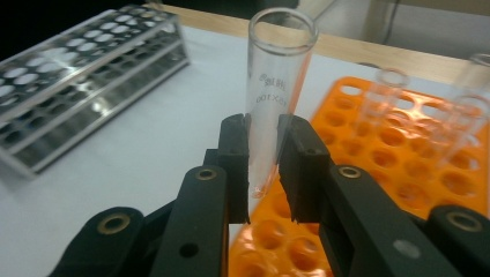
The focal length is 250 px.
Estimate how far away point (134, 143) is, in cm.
28.0
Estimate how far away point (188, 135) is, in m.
0.281
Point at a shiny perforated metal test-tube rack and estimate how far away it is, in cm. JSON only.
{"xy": [72, 81], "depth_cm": 25.3}
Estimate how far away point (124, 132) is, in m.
0.294
